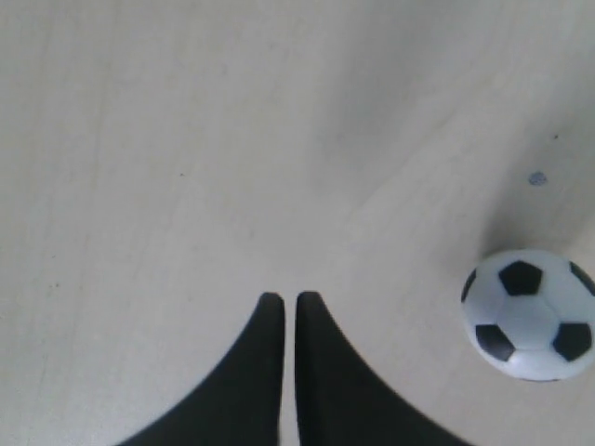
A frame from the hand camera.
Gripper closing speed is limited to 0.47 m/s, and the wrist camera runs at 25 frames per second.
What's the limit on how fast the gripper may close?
0.47 m/s

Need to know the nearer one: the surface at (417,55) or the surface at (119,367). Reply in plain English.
Closer: the surface at (417,55)

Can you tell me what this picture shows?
A black-and-white soccer ball rests on a pale, speckled surface, with the dark tips of a gripper reaching in from the bottom edge.

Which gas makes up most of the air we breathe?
Nitrogen

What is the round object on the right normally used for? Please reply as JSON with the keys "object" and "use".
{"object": "soccer ball", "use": "kicking around in a game or play"}

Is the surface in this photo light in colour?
Yes, the surface is light in colour.

